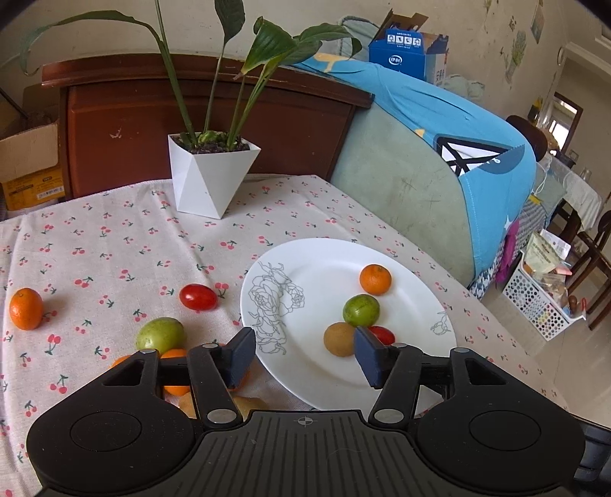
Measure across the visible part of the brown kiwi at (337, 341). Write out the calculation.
Real size ≈ 2.6 cm
Edges: (337, 356), (339, 322)
Size in pixels = √((339 − 337)² + (356 − 322)²) = 34 px
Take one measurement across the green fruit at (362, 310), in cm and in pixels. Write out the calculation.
Real size ≈ 3.1 cm
Edges: (342, 310), (380, 310)
Size in pixels = 380 − 342 = 38 px
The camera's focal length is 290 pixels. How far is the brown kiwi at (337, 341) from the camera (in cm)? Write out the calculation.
Depth = focal length × real size ÷ size in pixels = 290 × 2.6 ÷ 34 = 22.2 cm
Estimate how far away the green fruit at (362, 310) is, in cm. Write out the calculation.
Depth = focal length × real size ÷ size in pixels = 290 × 3.1 ÷ 38 = 23.7 cm
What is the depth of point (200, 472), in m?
0.04
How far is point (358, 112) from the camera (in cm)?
46.5
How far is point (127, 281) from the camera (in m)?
0.21
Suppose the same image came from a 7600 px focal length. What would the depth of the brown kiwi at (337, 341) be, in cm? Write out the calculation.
Depth = focal length × real size ÷ size in pixels = 7600 × 2.6 ÷ 34 = 581.2 cm
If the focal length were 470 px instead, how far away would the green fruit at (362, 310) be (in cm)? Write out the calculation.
Depth = focal length × real size ÷ size in pixels = 470 × 3.1 ÷ 38 = 38.3 cm
